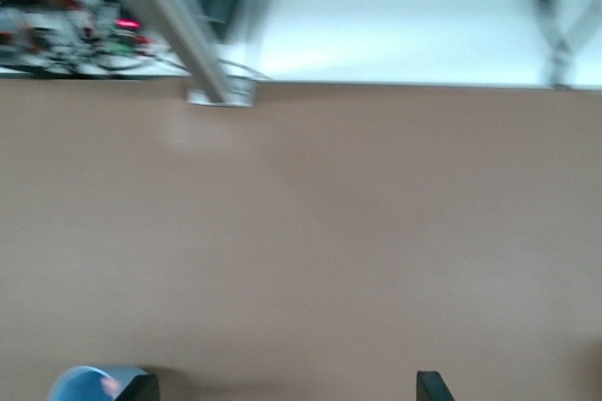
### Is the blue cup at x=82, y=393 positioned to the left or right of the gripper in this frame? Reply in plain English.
With respect to the fingers, the blue cup at x=82, y=393 is located on the left.

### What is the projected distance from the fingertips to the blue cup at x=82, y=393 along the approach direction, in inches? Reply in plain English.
The axial distance from the jaws to the blue cup at x=82, y=393 is 12.1 in.

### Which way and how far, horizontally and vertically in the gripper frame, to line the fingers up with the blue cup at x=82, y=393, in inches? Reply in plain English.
In the tool frame, pointing the fingers straight at the blue cup at x=82, y=393 calls for a shift of 9.9 in left and 6.7 in down.

